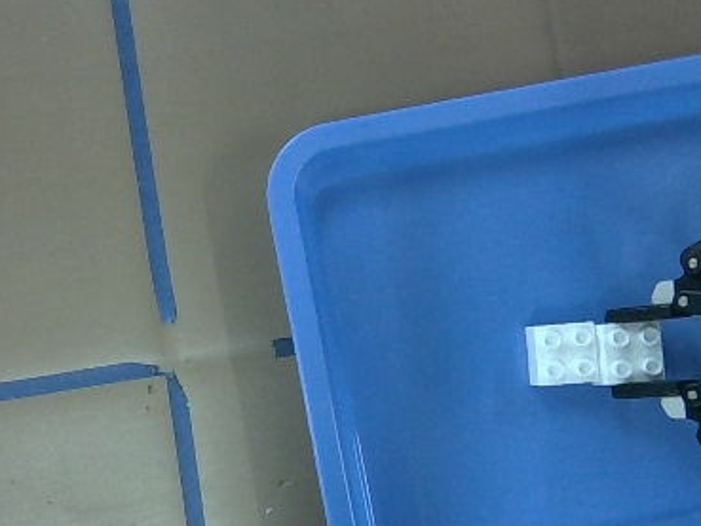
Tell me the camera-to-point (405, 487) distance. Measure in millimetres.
477 mm

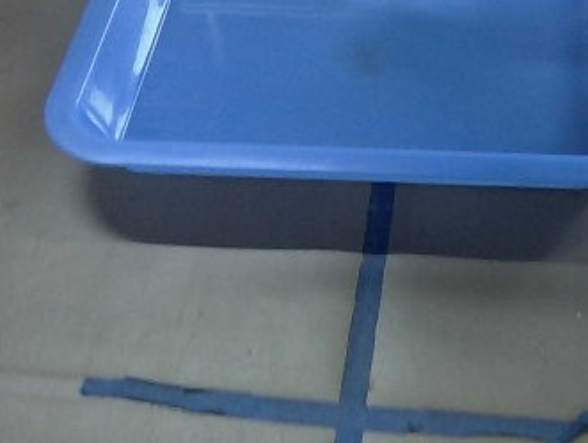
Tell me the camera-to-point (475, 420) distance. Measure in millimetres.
284 mm

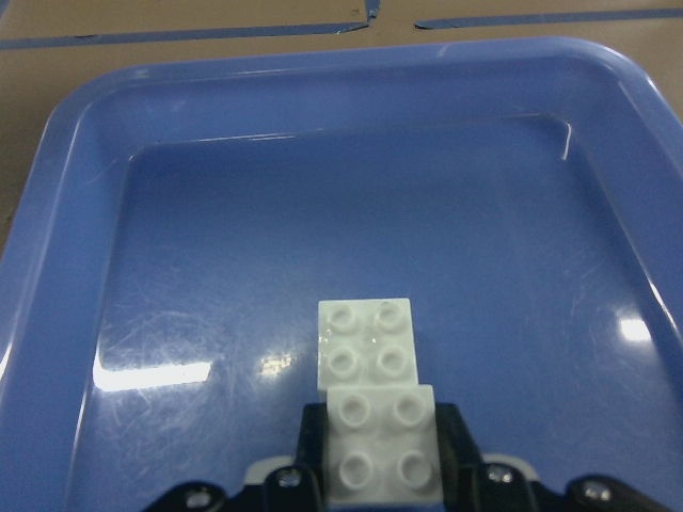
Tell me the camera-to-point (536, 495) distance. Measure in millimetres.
105 mm

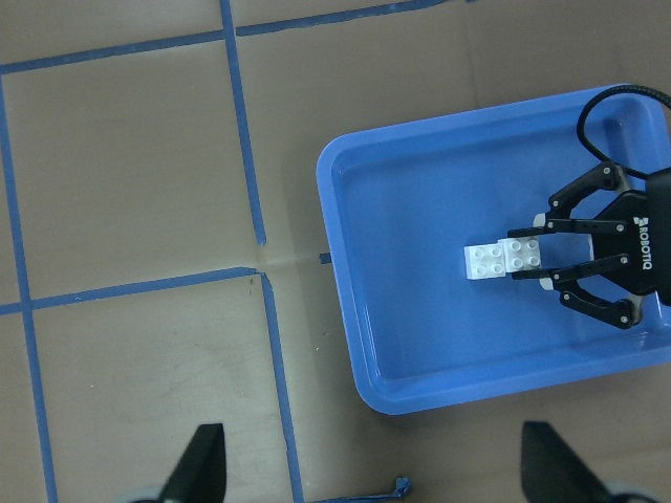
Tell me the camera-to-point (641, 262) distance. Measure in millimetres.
365 mm

